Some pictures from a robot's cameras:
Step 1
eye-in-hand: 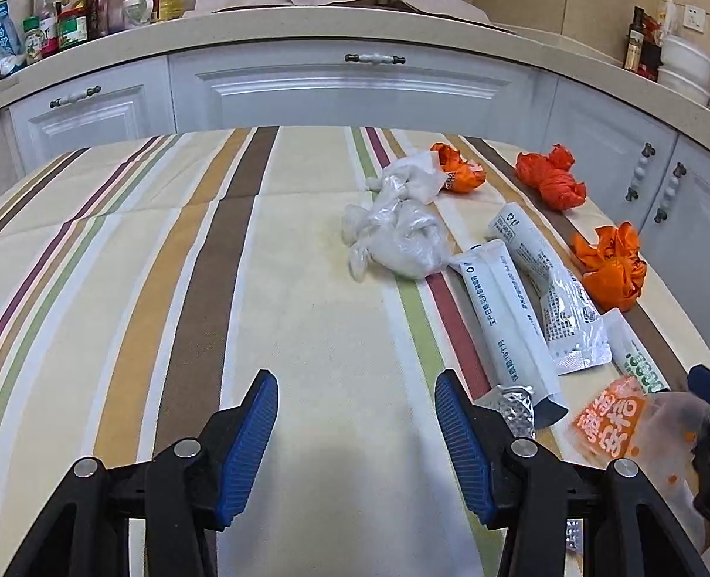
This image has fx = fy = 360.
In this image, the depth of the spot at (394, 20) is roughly 0.537 m.
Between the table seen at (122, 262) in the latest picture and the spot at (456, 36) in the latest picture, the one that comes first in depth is the table seen at (122, 262) in the latest picture.
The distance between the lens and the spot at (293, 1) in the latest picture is 0.529 m.
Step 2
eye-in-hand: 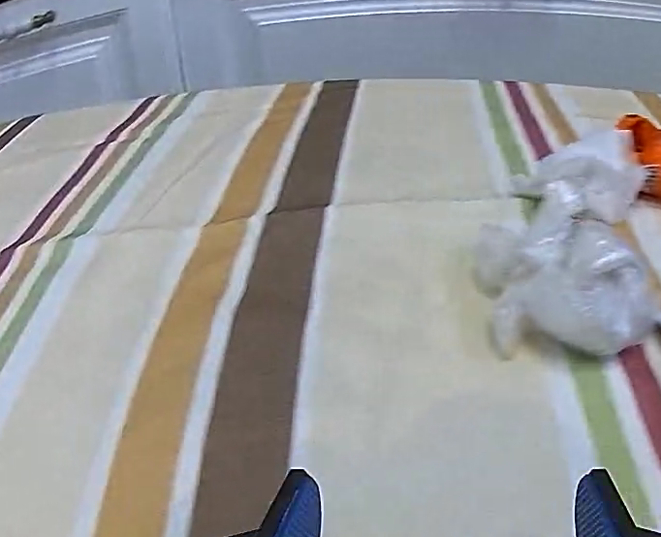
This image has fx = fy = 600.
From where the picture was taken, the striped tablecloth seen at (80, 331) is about 0.245 m away.
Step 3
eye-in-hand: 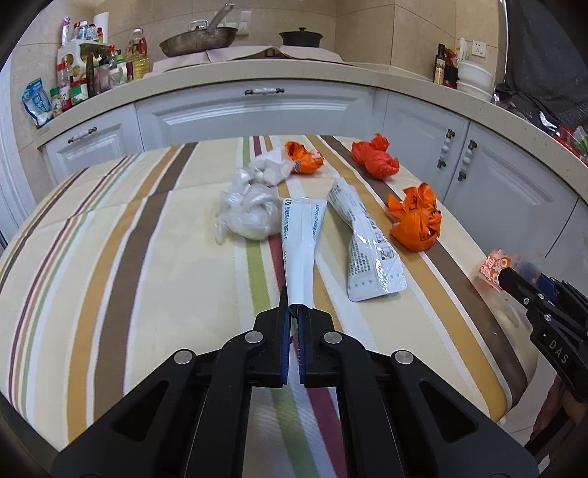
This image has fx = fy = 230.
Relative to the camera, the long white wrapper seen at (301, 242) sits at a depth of 0.154 m.
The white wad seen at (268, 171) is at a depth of 0.250 m.
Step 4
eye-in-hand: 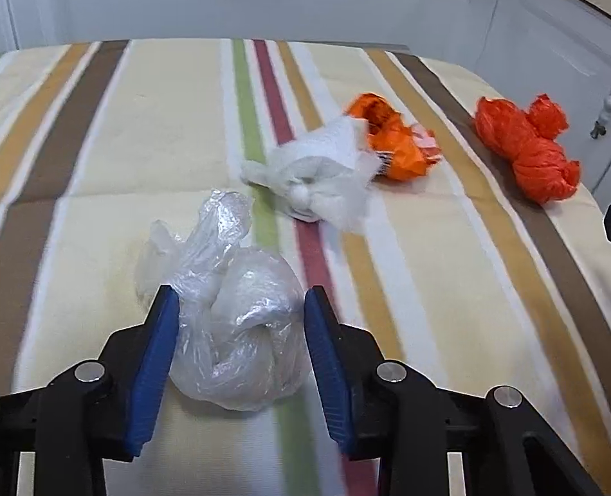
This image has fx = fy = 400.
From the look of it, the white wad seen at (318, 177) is 0.173 m from the camera.
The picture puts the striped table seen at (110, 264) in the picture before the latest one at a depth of 0.162 m.
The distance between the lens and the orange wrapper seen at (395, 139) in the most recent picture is 0.199 m.
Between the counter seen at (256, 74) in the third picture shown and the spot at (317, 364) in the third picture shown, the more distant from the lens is the counter seen at (256, 74) in the third picture shown.
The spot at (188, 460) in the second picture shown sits 0.184 m from the camera.
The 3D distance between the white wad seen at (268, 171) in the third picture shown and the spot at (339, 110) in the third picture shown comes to 0.601 m.
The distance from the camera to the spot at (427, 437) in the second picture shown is 0.181 m.
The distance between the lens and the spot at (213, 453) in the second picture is 0.185 m.
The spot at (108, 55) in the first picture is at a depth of 0.438 m.
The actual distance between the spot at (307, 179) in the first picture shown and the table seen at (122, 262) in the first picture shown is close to 0.178 m.
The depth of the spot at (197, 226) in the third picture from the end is 0.305 m.
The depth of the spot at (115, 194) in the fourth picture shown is 0.181 m.
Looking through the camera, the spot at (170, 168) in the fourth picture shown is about 0.200 m away.
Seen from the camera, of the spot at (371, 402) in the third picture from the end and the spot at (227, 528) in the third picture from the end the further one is the spot at (371, 402) in the third picture from the end.
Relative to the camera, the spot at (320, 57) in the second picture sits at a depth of 0.678 m.
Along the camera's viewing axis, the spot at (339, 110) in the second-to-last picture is 0.688 m out.
